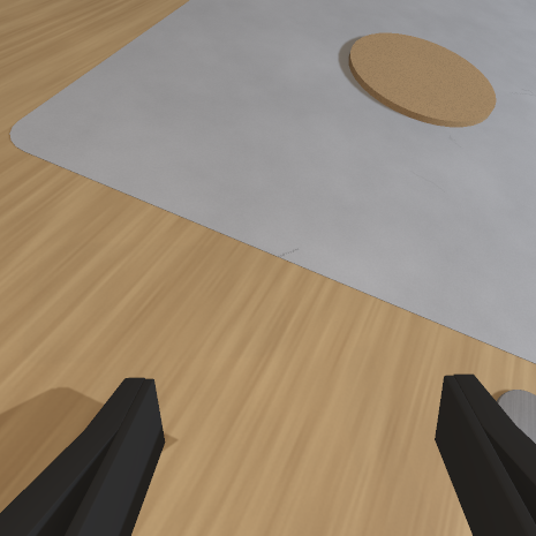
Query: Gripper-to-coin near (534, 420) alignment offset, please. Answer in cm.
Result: right by 8.1cm, then down by 3.9cm
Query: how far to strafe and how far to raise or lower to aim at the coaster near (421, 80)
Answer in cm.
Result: right by 7.9cm, then up by 7.1cm
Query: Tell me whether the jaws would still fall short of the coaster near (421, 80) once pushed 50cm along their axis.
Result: no
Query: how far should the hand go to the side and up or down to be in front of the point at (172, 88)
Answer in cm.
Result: left by 6.4cm, then up by 6.7cm
